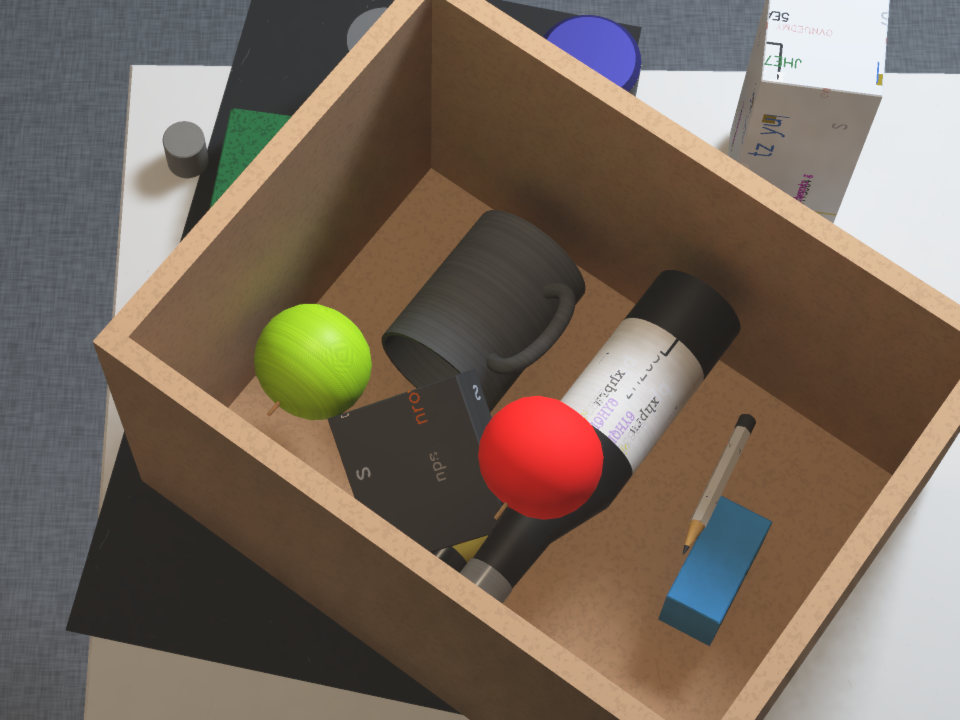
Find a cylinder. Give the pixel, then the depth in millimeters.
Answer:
(185, 149), 1421 millimeters

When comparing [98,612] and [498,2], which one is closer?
[98,612]

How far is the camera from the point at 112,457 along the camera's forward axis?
4.491 feet

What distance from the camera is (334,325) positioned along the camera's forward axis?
1280 millimetres

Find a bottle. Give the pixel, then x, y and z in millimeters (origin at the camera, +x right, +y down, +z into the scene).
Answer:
(621, 410), at (81, 29, 1242)

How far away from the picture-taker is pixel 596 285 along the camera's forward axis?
4.658 feet

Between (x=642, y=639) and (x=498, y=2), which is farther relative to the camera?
(x=498, y=2)

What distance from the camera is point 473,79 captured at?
130.7 cm

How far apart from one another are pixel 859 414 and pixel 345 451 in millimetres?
318

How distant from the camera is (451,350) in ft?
4.299

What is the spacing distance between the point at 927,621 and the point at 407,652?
1.074 ft

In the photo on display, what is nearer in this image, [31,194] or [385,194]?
[385,194]

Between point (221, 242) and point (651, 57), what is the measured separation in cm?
126.2

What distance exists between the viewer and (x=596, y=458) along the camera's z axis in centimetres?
115.9

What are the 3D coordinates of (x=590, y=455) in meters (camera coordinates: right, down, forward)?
(0.059, 0.051, 1.154)

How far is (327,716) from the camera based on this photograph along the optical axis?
130.7 cm

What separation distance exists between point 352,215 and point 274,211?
13.1 cm

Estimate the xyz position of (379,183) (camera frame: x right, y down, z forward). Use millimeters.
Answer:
(-64, -112, 1376)

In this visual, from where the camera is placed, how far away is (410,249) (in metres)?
1.427
